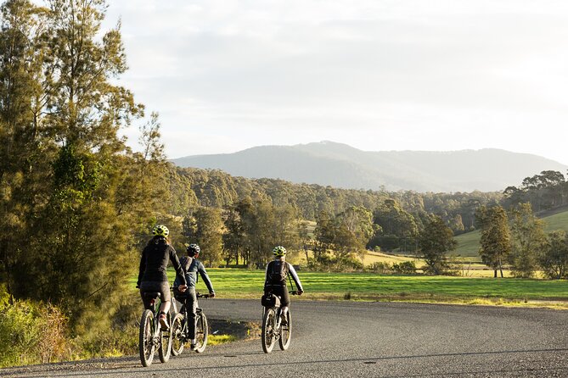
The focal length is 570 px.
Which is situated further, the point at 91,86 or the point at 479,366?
the point at 91,86

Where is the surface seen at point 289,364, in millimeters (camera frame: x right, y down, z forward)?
(93, 3203, 10406)

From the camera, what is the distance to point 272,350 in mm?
12648

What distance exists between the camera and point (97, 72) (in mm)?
30672

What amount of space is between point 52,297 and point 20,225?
136 inches

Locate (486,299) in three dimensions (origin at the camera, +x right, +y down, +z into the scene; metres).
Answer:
(11.61, 6.36, 32.72)

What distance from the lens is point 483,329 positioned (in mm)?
18156

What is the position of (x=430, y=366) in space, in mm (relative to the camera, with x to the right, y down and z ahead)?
(2631, 3186, 10203)

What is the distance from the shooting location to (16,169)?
26.7 meters

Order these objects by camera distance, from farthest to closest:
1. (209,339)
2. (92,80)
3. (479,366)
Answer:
(92,80) > (209,339) > (479,366)

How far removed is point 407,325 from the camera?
20.5 m

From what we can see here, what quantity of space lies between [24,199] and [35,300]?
4.62 meters

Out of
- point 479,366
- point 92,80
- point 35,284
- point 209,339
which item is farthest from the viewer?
point 92,80

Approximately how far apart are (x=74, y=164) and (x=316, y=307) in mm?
13810

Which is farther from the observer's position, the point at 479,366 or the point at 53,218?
the point at 53,218

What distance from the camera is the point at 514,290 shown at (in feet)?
153

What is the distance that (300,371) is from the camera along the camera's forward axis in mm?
9531

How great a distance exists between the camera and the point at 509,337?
15531 millimetres

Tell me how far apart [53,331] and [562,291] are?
1605 inches

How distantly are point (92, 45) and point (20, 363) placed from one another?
21019 mm

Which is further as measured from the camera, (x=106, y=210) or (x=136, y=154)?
(x=136, y=154)

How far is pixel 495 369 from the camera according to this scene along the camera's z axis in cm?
975

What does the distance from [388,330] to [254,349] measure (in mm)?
6871
